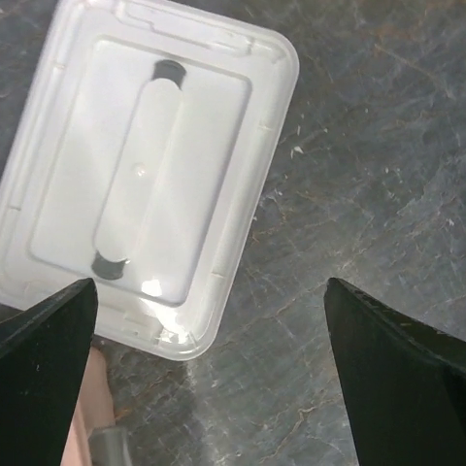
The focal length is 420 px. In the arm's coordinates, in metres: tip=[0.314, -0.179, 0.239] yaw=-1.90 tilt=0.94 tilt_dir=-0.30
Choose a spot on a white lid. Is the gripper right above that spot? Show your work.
White lid: pixel (164, 83)
Where the gripper would land: (222, 269)
Offset right in the image ≈ -0.049 m
Offset up in the image ≈ 0.166 m
Image right, in the arm's axes = (cos(yaw), sin(yaw)) = (cos(-1.90), sin(-1.90)) = (-0.323, -0.946)
Image up, in the arm's axes = (-sin(yaw), cos(yaw)) = (0.946, -0.323)
Move = offset right × image right + offset up × image up = -0.049 × (-0.323, -0.946) + 0.166 × (0.946, -0.323) = (0.173, -0.007) m
Goal = tip + move = (0.314, -0.179) + (0.173, -0.007) = (0.487, -0.186) m
Distance to move = √(0.173² + (-0.007)²) = 0.173 m
Lined up (within 0.02 m)? 0.173 ≥ 0.02, so no
